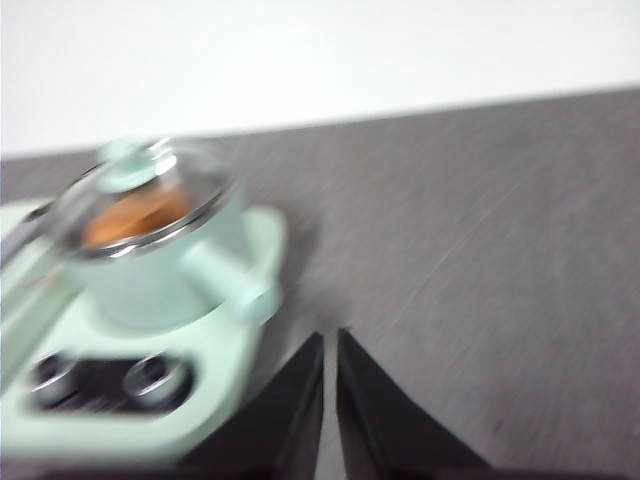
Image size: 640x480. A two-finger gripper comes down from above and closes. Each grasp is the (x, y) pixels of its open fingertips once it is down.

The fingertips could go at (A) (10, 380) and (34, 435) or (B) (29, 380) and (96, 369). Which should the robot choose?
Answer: B

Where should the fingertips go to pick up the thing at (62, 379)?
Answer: [[22, 374], [100, 384]]

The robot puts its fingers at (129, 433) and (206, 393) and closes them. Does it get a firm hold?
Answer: No

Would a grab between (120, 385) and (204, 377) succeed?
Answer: Yes

